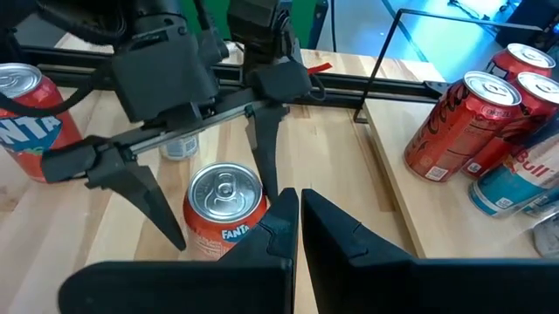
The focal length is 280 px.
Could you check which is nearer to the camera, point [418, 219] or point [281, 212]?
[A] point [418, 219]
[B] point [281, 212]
B
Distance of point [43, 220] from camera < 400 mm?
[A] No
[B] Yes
B
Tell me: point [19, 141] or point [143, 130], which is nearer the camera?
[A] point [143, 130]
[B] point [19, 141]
A
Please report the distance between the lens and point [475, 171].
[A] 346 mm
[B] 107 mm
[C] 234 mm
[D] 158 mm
A
